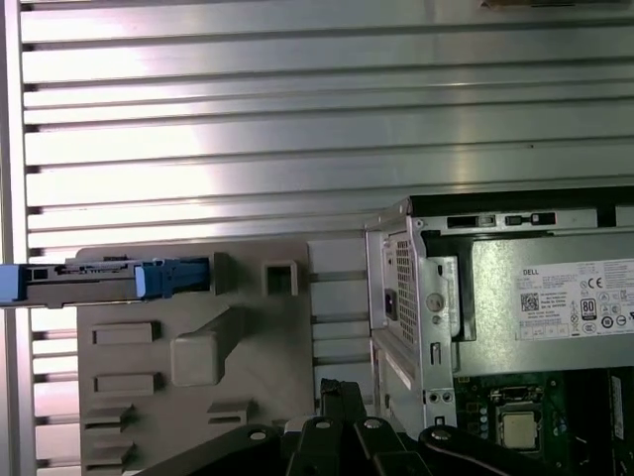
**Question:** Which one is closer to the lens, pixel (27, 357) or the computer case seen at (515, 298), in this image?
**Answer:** computer case seen at (515, 298)

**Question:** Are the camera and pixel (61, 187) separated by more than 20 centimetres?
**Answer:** yes

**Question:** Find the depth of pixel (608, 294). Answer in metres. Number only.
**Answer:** 0.222

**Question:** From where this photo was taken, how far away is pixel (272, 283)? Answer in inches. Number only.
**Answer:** 13.8

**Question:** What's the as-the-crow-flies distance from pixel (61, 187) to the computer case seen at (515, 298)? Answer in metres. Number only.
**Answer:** 0.399

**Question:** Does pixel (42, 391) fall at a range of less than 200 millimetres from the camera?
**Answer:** no

